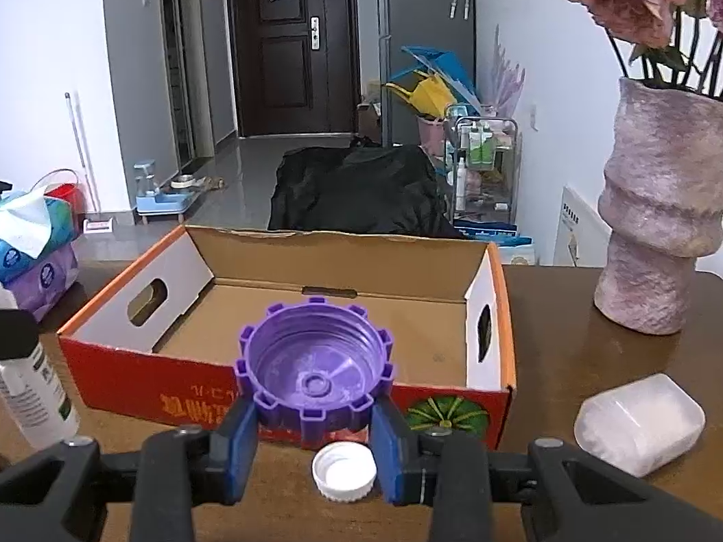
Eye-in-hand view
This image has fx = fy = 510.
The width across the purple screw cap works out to 4.7cm.
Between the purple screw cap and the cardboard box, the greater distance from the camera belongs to the cardboard box.
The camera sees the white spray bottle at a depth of 18.9cm.
